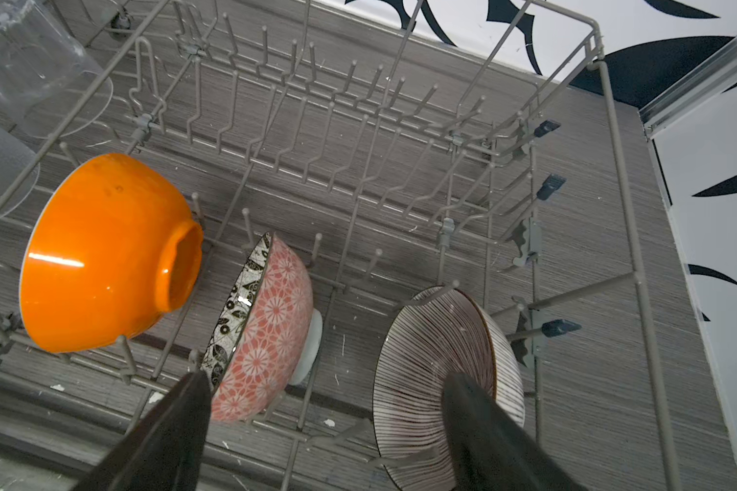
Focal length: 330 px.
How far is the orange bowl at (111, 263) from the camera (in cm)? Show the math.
Physical size ≈ 8.4 cm
Edge pixels: (55, 192), (149, 327)
Apparent size = sqrt((149 - 55)^2 + (327 - 192)^2) = 165 px
Distance from the camera = focal length * physical size / apparent size = 330 * 8.4 / 165 = 16.8 cm
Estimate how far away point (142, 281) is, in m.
0.179
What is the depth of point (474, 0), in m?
0.480
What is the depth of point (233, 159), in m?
0.355
